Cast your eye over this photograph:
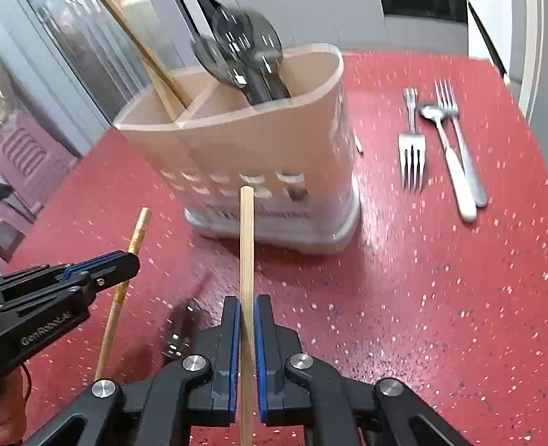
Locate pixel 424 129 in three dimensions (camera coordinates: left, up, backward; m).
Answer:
(-0.166, 0.101, -0.280)

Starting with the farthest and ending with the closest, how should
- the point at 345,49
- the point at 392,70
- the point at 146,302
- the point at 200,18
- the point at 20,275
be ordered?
the point at 345,49
the point at 200,18
the point at 392,70
the point at 146,302
the point at 20,275

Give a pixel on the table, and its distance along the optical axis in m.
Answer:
(442,312), 0.170 m

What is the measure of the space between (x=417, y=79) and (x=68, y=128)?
1.357m

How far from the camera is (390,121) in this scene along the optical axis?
30.1 cm

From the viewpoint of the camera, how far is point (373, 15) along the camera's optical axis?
141.0cm

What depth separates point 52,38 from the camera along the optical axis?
0.684 metres

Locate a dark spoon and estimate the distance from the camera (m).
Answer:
[180, 330], 0.214 m

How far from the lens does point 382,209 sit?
0.771ft

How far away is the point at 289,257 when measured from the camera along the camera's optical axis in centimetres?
23.3

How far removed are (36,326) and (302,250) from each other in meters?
0.191

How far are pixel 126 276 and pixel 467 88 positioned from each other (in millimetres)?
455

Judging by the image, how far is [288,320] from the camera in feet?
0.656

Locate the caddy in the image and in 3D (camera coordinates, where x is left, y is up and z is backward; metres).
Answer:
(251, 144), at (0.012, 0.045, -0.163)

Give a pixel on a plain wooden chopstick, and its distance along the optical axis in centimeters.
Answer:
(246,240), 12.4 centimeters

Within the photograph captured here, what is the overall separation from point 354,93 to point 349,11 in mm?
1657

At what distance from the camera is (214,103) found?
0.198 metres

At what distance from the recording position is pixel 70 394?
0.632ft

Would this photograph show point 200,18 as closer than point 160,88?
No

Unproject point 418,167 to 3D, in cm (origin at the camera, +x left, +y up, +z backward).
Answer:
(-13.8, 5.3, -25.0)

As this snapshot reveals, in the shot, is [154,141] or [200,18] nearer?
[154,141]
